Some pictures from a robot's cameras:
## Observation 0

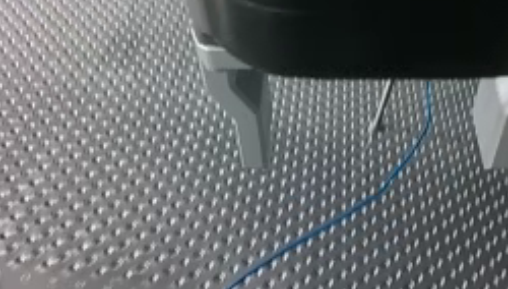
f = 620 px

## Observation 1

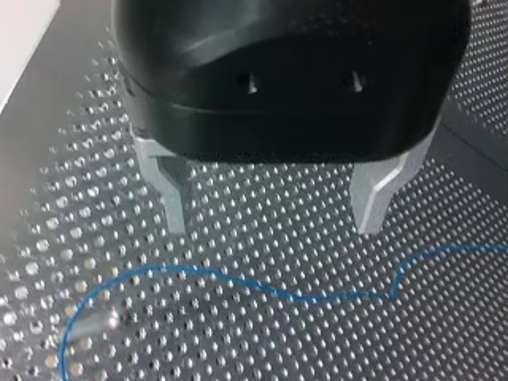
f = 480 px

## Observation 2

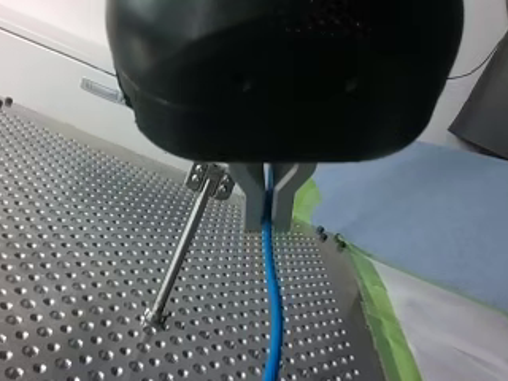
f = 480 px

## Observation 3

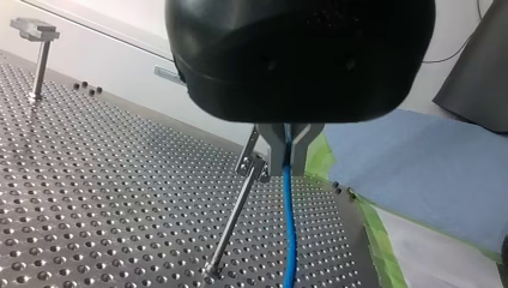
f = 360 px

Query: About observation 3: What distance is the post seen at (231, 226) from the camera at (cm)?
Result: 33.7
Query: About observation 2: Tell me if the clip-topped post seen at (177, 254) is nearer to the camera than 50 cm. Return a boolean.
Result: True
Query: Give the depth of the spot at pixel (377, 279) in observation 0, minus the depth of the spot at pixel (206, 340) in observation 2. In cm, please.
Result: 16.9
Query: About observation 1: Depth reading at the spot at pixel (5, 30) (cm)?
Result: 43.2
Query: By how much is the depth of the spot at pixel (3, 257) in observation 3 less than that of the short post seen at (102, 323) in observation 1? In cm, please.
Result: 11.7
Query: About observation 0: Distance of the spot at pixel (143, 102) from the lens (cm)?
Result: 66.1
